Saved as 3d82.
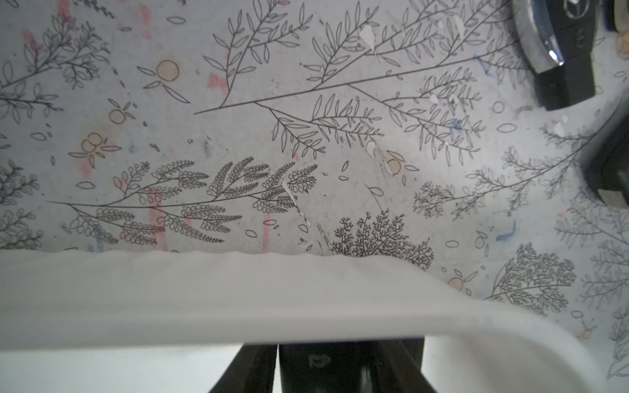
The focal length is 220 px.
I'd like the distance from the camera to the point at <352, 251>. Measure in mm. That's 113 mm.
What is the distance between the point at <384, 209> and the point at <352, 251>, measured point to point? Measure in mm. Best guess: 26 mm.
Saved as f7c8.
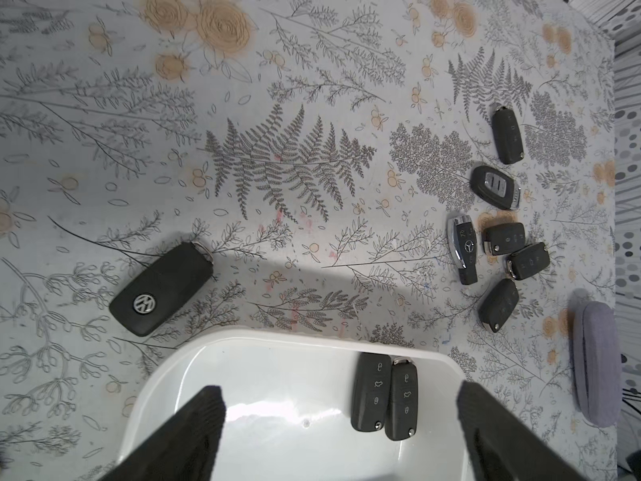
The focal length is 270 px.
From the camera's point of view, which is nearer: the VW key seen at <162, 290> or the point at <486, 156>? That's the VW key seen at <162, 290>.
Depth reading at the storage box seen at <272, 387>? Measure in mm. It's about 227 mm away.
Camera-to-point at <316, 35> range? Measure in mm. 261 mm, roughly.
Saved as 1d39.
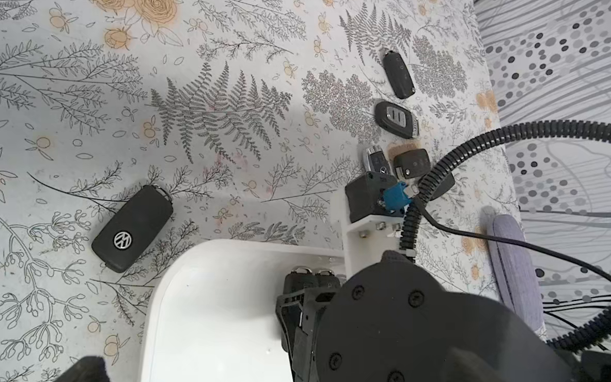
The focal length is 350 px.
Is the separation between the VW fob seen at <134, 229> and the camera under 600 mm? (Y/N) Y
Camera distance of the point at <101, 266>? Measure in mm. Close to 253 mm.
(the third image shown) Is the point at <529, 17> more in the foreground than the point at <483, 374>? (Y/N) N
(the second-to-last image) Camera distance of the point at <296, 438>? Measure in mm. Roughly 231 mm from the viewpoint.
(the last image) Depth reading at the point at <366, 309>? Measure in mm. 147 mm or so.
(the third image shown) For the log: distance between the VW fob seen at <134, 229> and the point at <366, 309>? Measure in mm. It comes to 190 mm.
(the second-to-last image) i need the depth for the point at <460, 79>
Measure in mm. Depth: 323 mm.
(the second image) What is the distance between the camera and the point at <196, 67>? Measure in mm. 224 mm, roughly.
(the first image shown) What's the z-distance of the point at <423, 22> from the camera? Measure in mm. The depth is 103 mm.
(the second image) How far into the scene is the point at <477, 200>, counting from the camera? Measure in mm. The camera is 324 mm from the point at <477, 200>.
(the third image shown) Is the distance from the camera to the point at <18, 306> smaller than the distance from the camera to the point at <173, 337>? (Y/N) Y
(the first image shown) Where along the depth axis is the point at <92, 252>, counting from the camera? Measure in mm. Around 97 mm.
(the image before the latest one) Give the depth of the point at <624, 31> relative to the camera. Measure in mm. About 472 mm from the camera.
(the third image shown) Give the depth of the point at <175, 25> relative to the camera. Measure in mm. Depth: 323 mm.
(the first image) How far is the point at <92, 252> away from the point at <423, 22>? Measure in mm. It comes to 179 mm.
